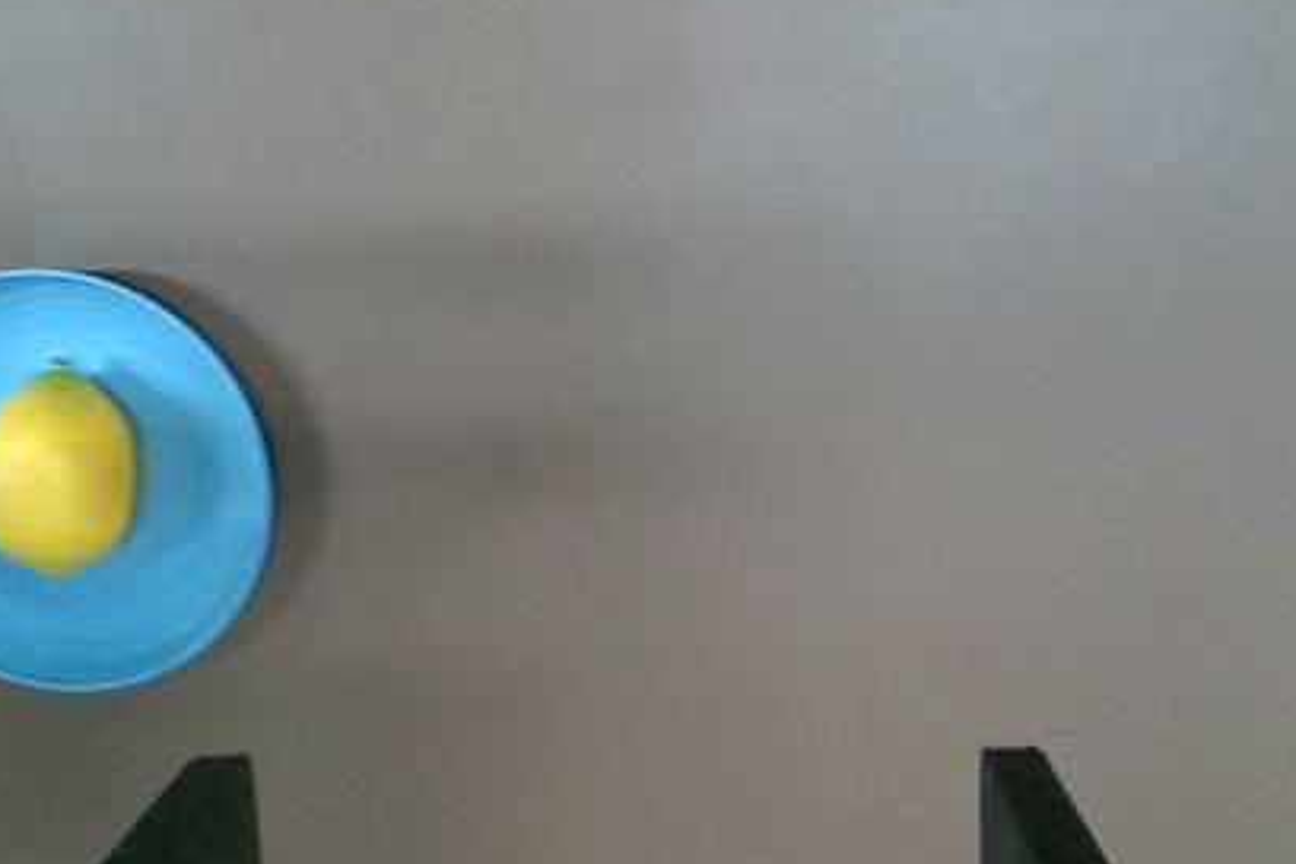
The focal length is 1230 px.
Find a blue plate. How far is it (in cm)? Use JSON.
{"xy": [128, 617], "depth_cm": 57.0}
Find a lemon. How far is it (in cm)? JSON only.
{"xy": [55, 459], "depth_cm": 51.3}
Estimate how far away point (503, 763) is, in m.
0.587
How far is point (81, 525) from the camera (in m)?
0.520
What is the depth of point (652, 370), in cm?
55.5
